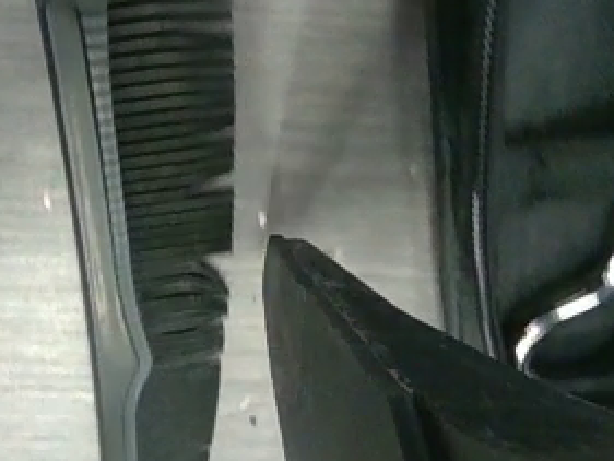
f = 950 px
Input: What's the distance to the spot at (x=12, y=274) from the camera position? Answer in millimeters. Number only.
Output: 156
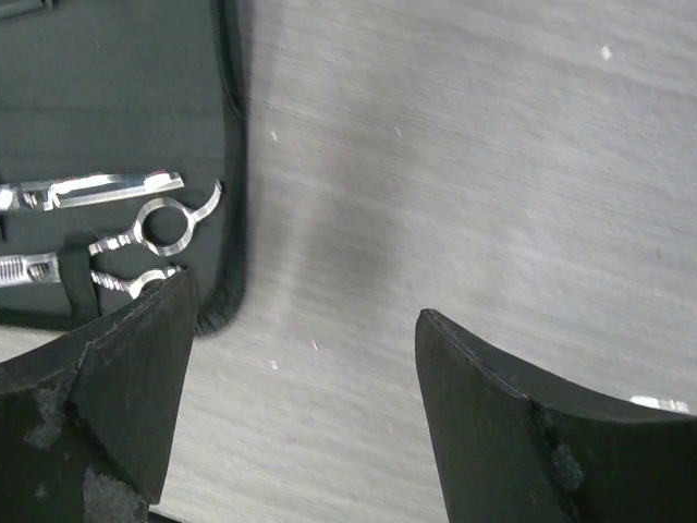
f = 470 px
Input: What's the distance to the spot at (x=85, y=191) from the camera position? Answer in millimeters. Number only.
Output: 219
